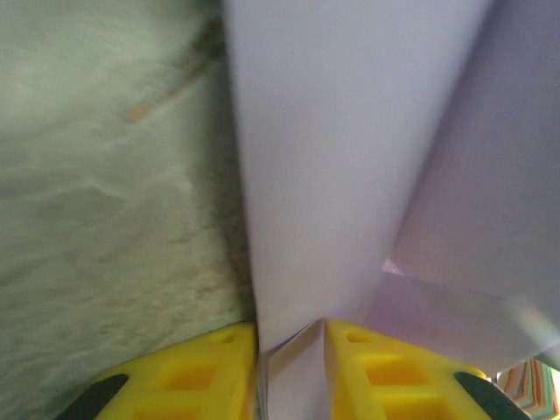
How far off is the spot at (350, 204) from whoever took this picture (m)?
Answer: approx. 0.089 m
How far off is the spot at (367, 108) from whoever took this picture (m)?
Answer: approx. 0.078 m
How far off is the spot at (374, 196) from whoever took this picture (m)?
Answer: approx. 0.094 m
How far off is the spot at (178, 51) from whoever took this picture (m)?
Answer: approx. 0.056 m
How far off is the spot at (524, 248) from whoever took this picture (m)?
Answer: approx. 0.084 m
